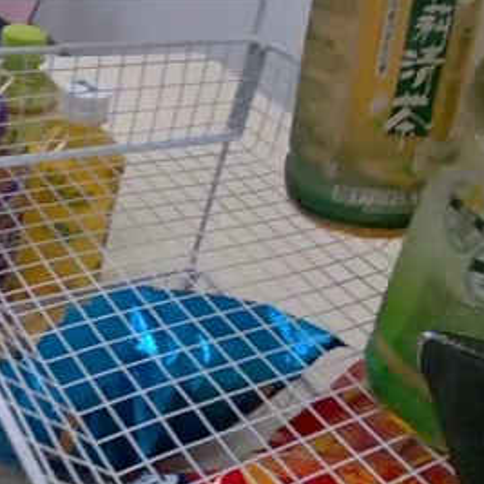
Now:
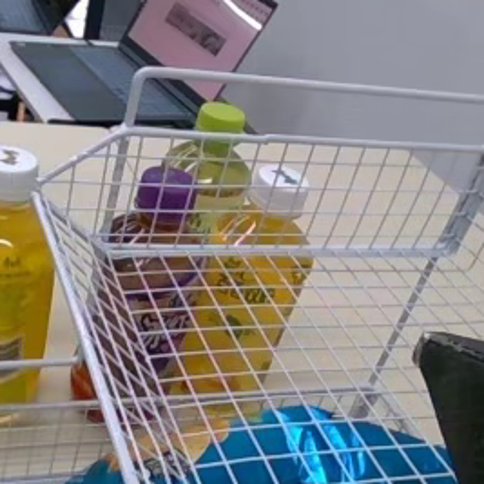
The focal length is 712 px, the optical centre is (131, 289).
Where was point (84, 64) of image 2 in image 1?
out of view
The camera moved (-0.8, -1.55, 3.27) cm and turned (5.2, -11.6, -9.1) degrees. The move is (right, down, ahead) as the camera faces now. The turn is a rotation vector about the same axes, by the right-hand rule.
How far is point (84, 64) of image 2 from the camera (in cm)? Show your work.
Match in image 1: out of view, so can't triangulate
Depth ≈ 125.1 cm
